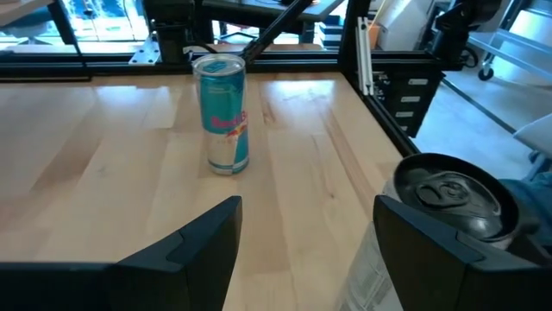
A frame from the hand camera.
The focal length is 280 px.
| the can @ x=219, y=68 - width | 4.9cm |
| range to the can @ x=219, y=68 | 28.4cm |
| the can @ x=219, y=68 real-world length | 13.9cm |
